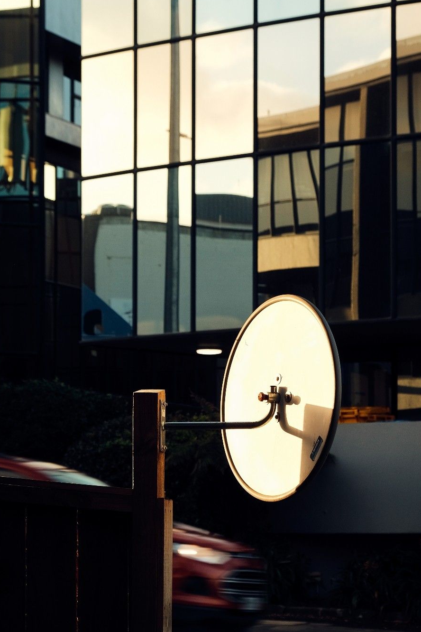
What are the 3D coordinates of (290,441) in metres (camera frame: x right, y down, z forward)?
(0.29, 0.45, 4.09)

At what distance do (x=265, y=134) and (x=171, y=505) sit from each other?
687 inches

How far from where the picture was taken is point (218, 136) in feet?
69.8

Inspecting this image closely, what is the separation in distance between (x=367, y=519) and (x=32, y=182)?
18.9 meters

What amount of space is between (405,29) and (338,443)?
7.05m

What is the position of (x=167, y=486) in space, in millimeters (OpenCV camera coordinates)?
(-694, 2717, 18346)

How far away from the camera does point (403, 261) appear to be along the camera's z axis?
19080mm

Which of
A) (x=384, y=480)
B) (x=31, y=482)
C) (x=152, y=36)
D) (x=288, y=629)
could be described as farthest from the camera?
(x=152, y=36)

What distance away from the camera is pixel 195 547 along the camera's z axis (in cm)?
1162

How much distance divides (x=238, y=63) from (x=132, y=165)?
2.87 metres

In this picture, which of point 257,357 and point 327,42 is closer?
point 257,357

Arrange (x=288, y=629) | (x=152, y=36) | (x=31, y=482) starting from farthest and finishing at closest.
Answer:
(x=152, y=36)
(x=288, y=629)
(x=31, y=482)

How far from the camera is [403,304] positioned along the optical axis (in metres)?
19.0

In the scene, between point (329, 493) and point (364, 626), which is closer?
point (364, 626)

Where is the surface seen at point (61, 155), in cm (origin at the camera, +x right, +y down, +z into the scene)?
(-462, -499, 3628)

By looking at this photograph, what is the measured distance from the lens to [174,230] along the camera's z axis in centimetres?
2158

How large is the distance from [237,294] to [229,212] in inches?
60.1

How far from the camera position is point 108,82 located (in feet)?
75.3

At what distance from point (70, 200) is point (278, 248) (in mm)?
16741

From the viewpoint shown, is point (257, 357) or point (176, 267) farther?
point (176, 267)

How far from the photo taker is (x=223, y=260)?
2089 cm

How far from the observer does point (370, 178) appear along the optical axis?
1965cm

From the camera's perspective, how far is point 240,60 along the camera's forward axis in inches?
831
